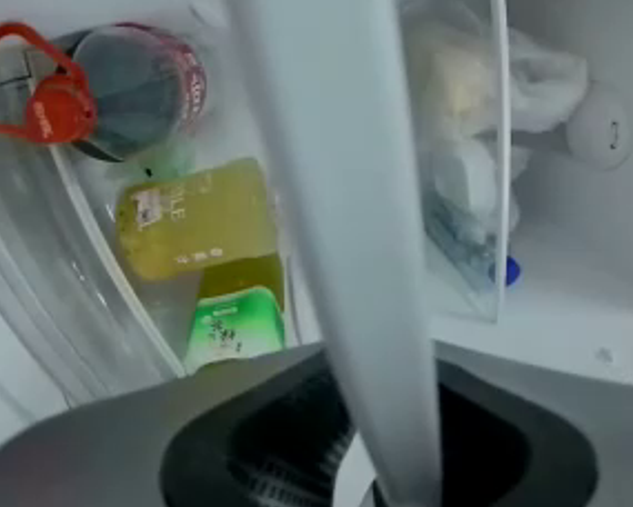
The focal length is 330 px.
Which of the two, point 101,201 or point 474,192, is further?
point 474,192

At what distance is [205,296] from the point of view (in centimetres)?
43.3

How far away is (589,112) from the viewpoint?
12.87 inches

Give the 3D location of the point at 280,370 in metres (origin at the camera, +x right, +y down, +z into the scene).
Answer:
(-0.009, 0.030, 0.088)

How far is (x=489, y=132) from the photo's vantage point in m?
0.37

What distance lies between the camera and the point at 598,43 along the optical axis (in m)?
0.27

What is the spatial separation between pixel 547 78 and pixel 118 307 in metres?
0.54

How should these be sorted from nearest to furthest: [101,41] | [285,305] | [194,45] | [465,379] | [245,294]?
[465,379] → [101,41] → [194,45] → [245,294] → [285,305]

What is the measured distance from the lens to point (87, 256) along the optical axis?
0.28 meters

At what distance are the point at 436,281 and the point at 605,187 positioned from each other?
11.22 inches

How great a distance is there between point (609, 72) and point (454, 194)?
0.868ft

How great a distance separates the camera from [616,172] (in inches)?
13.04

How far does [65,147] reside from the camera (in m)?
0.24

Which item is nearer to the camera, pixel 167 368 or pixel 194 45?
pixel 194 45

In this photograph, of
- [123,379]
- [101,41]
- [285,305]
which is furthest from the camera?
[285,305]

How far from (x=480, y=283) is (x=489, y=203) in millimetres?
132

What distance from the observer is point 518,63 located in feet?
1.07

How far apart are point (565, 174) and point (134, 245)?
584 mm

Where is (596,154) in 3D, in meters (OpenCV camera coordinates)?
(0.380, -0.121, 0.348)

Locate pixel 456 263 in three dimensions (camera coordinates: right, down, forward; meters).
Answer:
(0.214, 0.020, 0.494)

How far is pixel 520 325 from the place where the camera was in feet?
1.26

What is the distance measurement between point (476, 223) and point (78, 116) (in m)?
0.43

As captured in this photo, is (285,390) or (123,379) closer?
(285,390)
